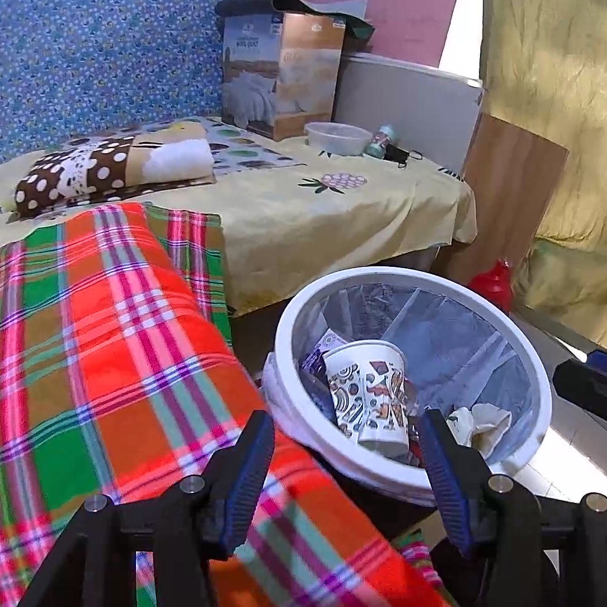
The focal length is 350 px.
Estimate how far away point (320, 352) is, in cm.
31.0
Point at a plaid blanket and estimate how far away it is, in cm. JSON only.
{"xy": [74, 356], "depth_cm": 19.1}
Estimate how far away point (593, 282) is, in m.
0.850
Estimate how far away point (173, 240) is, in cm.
44.4
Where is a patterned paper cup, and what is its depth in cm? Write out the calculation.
Pixel: (370, 395)
Endpoints: (333, 404), (405, 399)
Apparent size = sqrt((405 - 333)**2 + (404 - 399)**2) = 72 px
Real size ~ 5.3 cm
Distance from the camera = focal length * real size / apparent size = 350 * 5.3 / 72 = 25.8 cm
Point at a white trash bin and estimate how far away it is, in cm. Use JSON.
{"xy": [409, 479], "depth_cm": 18.8}
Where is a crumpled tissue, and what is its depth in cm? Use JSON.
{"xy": [488, 420], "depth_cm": 29.0}
